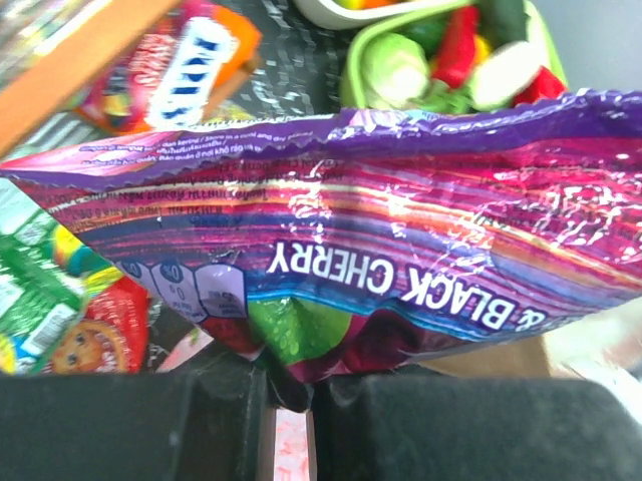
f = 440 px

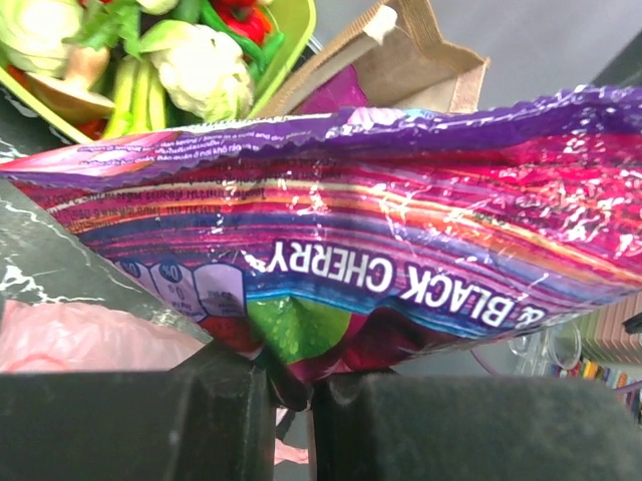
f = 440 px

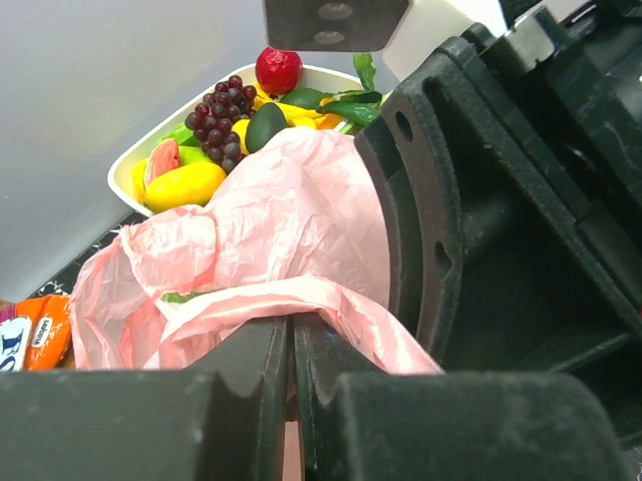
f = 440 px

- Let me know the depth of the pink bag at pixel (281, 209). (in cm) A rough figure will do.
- 18 cm
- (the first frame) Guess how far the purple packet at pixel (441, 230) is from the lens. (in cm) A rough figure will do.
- 7 cm
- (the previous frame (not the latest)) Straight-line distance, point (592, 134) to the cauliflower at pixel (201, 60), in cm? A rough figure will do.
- 43 cm
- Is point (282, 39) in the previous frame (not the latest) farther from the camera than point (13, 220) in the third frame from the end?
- yes
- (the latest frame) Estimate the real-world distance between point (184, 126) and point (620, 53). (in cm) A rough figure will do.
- 62 cm
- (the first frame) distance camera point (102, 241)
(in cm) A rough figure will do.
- 8 cm
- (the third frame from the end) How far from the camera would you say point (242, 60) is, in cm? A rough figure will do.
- 36 cm
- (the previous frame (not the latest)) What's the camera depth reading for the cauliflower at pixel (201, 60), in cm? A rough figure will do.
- 43 cm
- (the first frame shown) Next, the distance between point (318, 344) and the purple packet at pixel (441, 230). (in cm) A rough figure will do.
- 3 cm
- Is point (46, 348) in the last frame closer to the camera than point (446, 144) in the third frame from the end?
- no
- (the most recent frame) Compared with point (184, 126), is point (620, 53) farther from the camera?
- no
